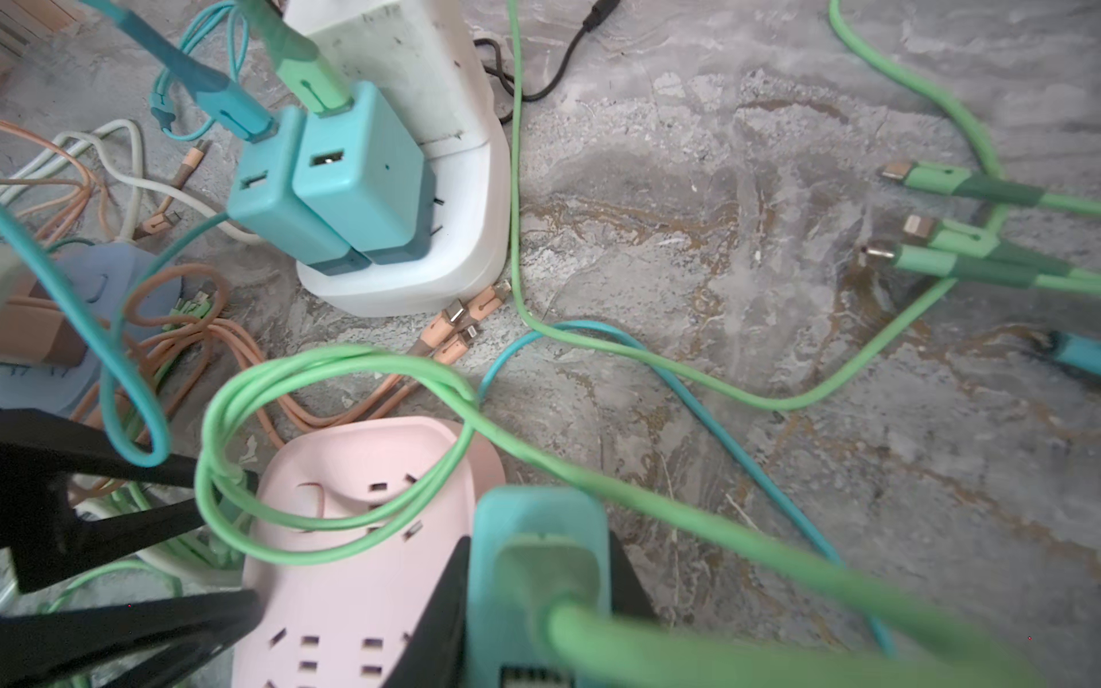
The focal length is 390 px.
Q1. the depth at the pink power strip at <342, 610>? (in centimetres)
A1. ~12.3 centimetres

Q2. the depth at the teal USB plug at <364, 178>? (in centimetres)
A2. ~11.7 centimetres

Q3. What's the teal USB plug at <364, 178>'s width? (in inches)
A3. ~1.7 inches

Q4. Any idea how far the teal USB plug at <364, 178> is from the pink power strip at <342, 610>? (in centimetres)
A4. ~12.7 centimetres

